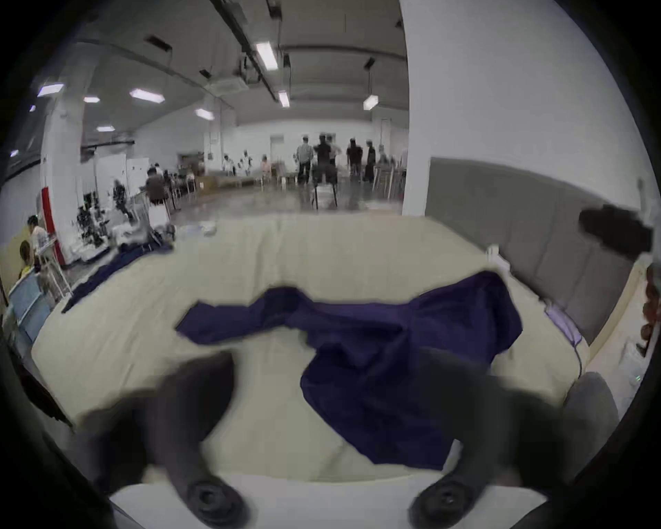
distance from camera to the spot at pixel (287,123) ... 582.8 cm.
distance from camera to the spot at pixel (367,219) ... 95.6 cm.
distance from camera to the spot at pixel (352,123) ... 593.3 cm.
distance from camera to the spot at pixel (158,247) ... 62.3 cm.
